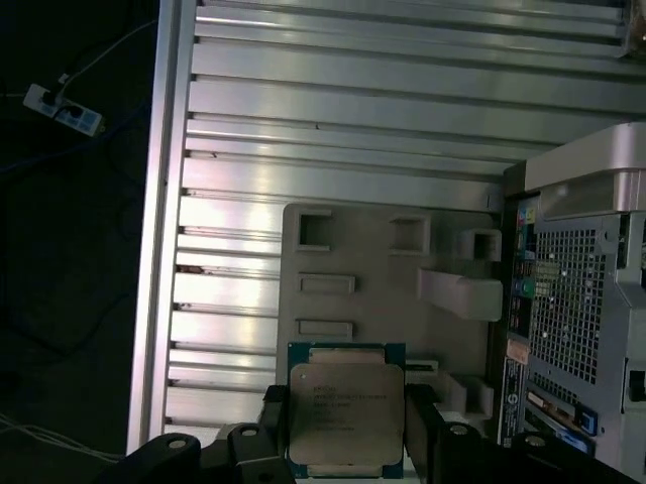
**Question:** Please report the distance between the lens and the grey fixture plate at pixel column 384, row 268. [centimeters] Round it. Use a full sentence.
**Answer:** The grey fixture plate at pixel column 384, row 268 is at a depth of 41 cm.

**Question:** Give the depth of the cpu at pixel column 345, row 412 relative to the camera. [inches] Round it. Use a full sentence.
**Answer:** Relative to the camera, the cpu at pixel column 345, row 412 sits at a depth of 6 in.

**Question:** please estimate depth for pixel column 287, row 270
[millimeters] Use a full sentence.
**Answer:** From where the picture was taken, pixel column 287, row 270 is about 406 mm away.

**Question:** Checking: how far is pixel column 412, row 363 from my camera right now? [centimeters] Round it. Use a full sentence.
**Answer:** The z-distance from the camera to pixel column 412, row 363 is 39 cm.

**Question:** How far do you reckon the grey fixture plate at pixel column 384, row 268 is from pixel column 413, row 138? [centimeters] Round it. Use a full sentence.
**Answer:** The straight-line distance between the grey fixture plate at pixel column 384, row 268 and pixel column 413, row 138 is 14 cm.

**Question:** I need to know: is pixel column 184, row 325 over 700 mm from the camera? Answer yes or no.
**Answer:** No

